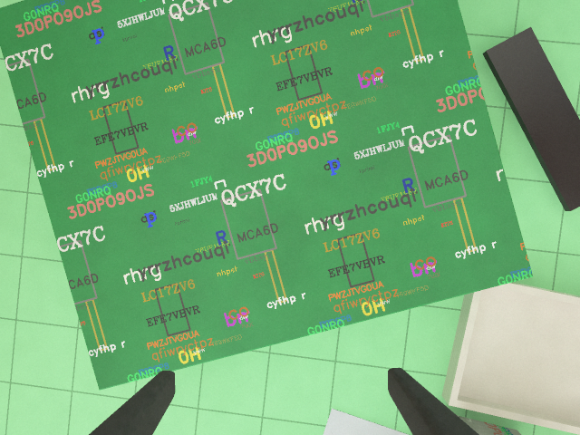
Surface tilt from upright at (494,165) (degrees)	90
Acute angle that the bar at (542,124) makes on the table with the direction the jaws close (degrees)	62
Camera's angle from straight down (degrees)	3
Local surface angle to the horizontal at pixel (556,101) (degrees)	0
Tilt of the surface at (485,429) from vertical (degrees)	0
